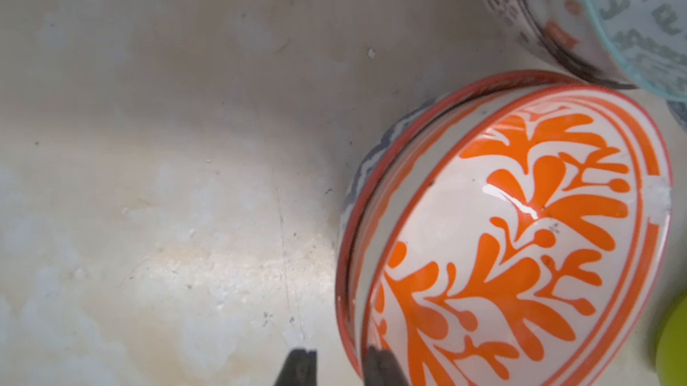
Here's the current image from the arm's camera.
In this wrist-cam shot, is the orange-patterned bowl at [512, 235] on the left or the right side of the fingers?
To center on the orange-patterned bowl at [512, 235], the arm must translate right.
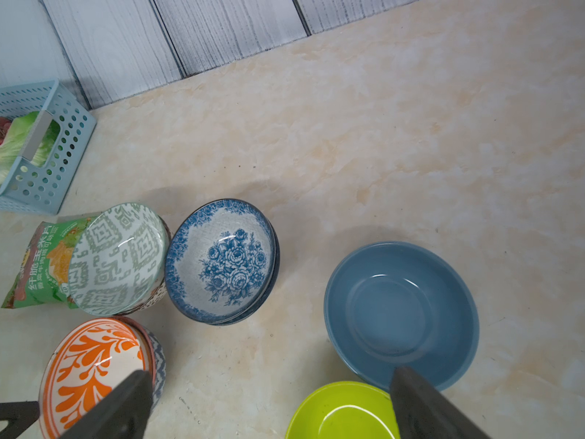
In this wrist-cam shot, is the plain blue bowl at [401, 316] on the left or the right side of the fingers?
To center on the plain blue bowl at [401, 316], the arm must translate right.
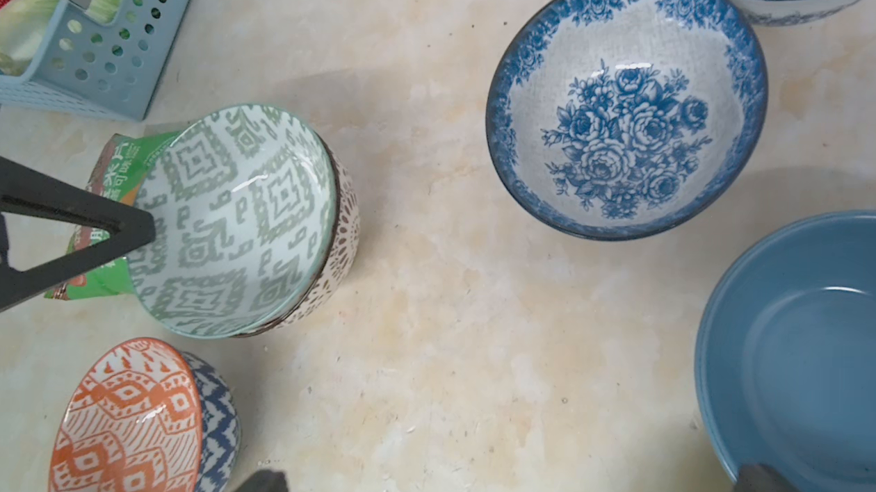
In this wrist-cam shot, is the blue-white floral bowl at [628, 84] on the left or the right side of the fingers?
To center on the blue-white floral bowl at [628, 84], the arm must translate right.
